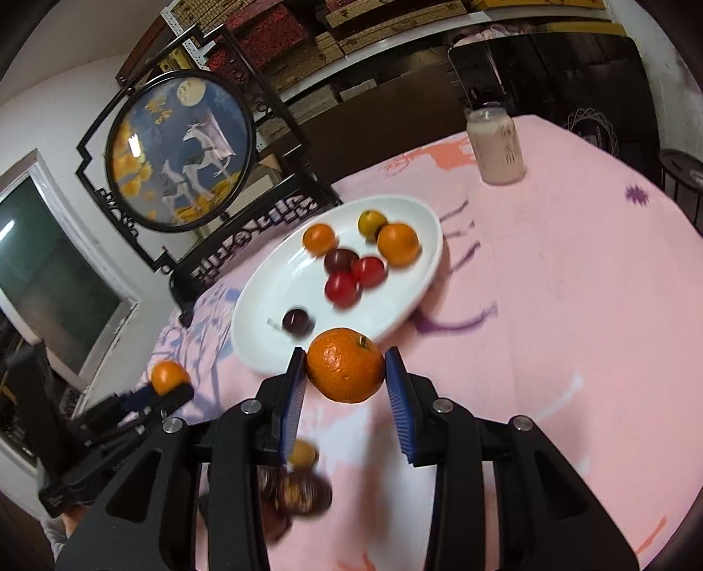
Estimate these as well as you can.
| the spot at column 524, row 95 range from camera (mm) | 1501 |
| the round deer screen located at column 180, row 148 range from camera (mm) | 363 |
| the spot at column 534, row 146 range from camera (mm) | 310 |
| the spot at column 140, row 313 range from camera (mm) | 1059 |
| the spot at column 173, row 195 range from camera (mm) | 399 |
